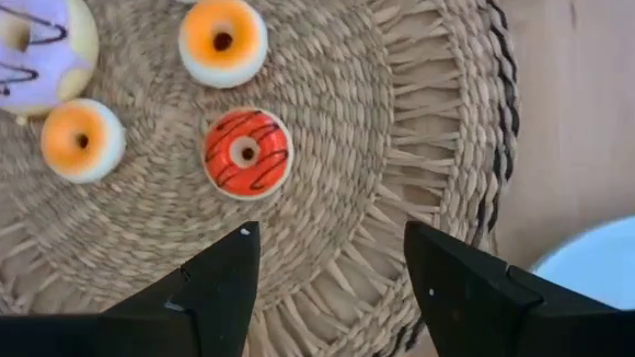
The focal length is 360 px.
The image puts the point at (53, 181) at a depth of 21.8 centimeters.
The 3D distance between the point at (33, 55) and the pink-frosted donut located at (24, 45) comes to 1.3 centimeters.
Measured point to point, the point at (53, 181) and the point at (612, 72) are 32.6 centimeters apart.
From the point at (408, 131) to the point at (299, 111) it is 6.2 centimeters.
